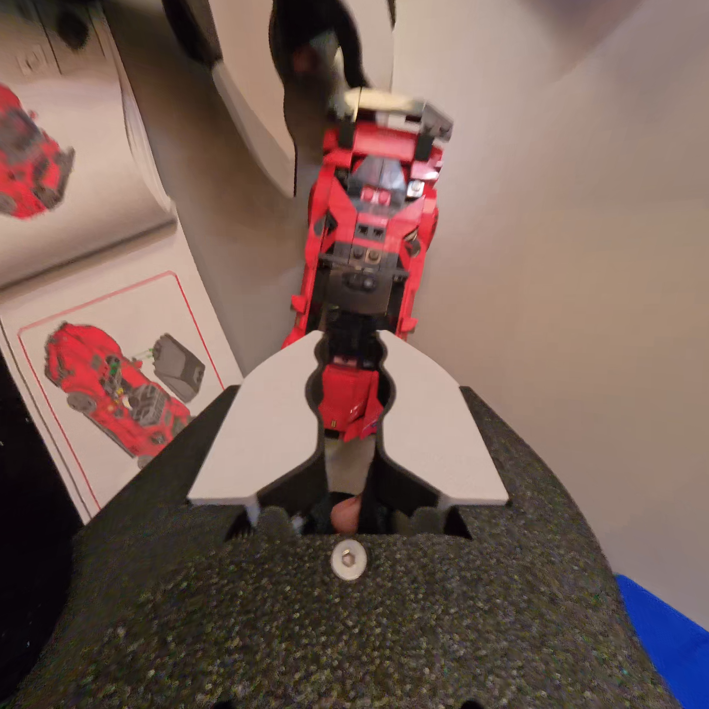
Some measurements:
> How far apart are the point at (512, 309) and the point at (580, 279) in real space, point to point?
About 1.9 inches apart.
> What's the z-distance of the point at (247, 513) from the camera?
The point at (247, 513) sits about 2.5 inches away.
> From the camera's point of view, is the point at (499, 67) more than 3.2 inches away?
yep
